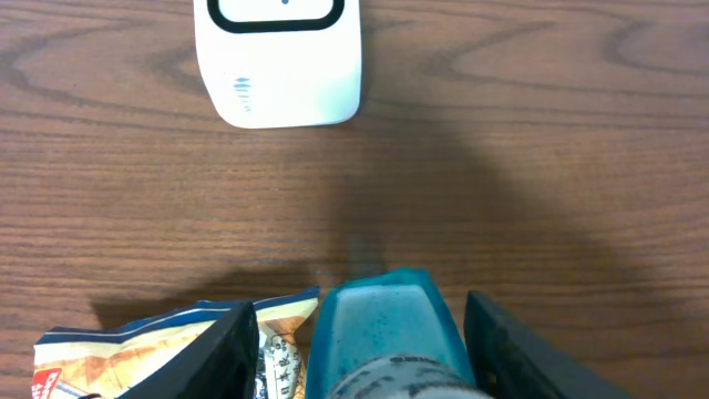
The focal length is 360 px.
Q: Given the packet, is the white scanner left or right of it in the image? Answer in JSON.
A: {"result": "right"}
Q: Judging by the image, which way, down or up, should the white scanner go to reach the packet? Answer in JSON.
A: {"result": "down"}
